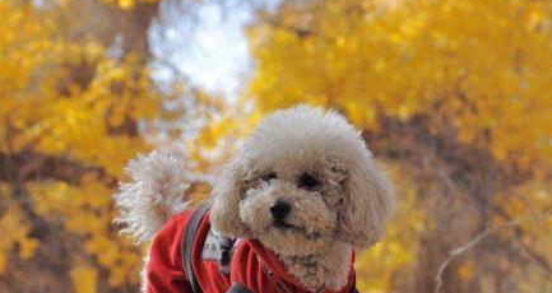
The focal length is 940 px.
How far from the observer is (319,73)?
35.2 feet

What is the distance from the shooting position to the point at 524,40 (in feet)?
34.5

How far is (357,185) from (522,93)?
8.09 metres

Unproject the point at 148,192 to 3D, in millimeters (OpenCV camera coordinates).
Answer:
(-480, 175, 3548)

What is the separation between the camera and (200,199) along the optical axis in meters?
3.58

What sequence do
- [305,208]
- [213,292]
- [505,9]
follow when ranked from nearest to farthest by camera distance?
[305,208], [213,292], [505,9]

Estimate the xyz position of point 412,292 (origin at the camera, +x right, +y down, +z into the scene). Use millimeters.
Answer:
(1709, 1829, 11861)

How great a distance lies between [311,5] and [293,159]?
33.1ft

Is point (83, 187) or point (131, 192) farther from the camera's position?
point (83, 187)

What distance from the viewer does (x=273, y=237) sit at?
2738 mm

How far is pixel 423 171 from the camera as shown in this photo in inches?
436

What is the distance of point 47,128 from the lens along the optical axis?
1068cm

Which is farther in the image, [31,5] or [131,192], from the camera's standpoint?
[31,5]

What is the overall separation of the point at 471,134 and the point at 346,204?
27.6 feet

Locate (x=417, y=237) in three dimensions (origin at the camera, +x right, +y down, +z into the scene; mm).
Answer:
(1774, 1143, 11866)

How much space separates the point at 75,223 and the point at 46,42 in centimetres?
215

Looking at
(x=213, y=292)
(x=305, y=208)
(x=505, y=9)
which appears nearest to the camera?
(x=305, y=208)

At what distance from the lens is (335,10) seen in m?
12.2

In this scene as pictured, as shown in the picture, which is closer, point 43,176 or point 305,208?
point 305,208

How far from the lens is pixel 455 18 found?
34.6 feet

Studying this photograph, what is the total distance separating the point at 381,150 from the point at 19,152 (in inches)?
175

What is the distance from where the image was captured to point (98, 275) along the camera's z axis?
38.1ft

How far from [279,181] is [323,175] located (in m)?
0.14
